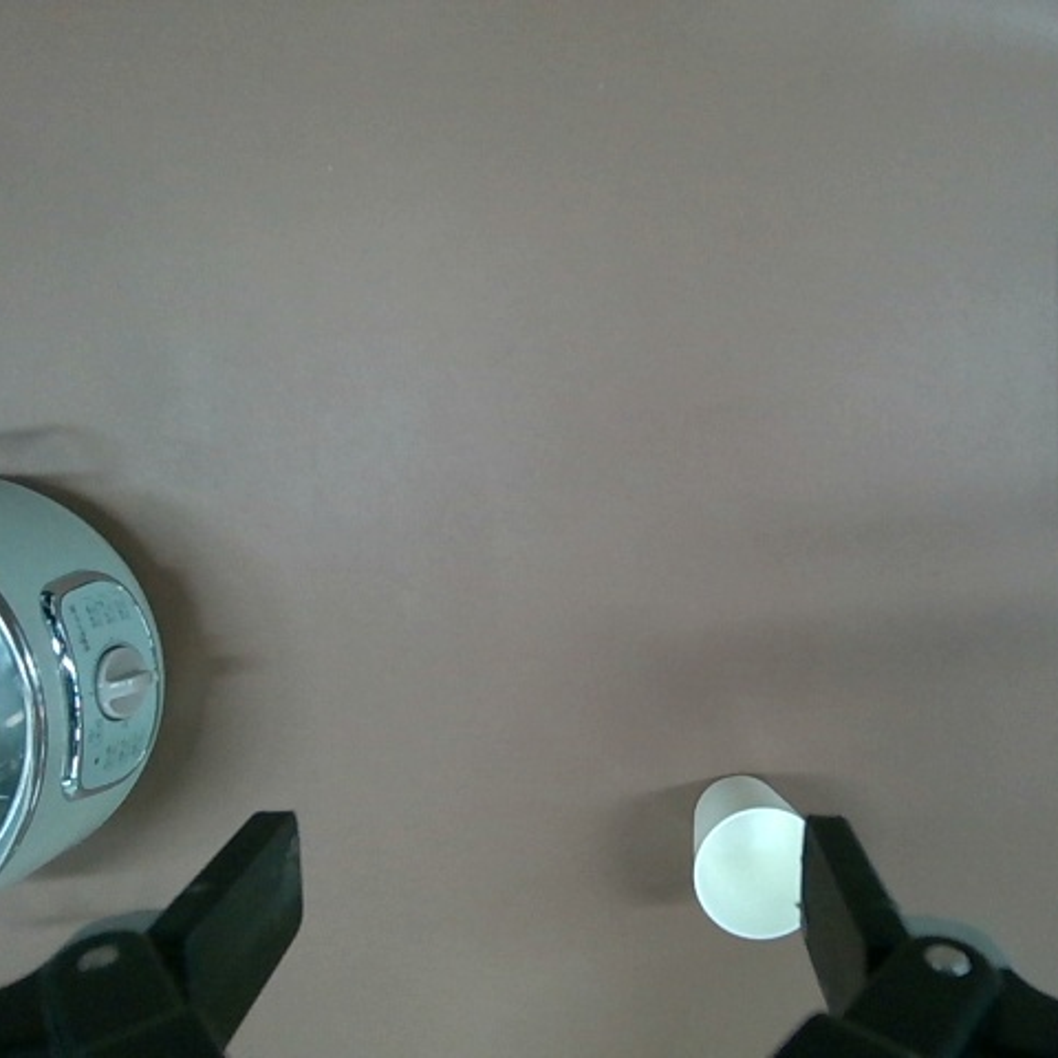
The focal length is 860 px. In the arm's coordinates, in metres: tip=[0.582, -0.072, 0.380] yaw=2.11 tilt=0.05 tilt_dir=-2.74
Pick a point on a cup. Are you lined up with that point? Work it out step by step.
Cup: pixel (746, 825)
Where the gripper would land: (585, 611)
Offset right in the image ≈ 0.089 m
Offset up in the image ≈ -0.113 m
Image right, in the arm's axes = (cos(yaw), sin(yaw)) = (cos(2.11), sin(2.11)) = (-0.513, 0.858)
Image up, in the arm's axes = (-sin(yaw), cos(yaw)) = (-0.858, -0.513)
Move = offset right * image right + offset up * image up = 0.089 * (-0.513, 0.858) + (-0.113) * (-0.858, -0.513) = (0.051, 0.134) m
New position = tip + move = (0.582, -0.072) + (0.051, 0.134) = (0.633, 0.062) m
Length of the move = sqrt(0.051^2 + 0.134^2) = 0.143 m
Lined up (within 0.02 m)? 0.143 >= 0.02, so no
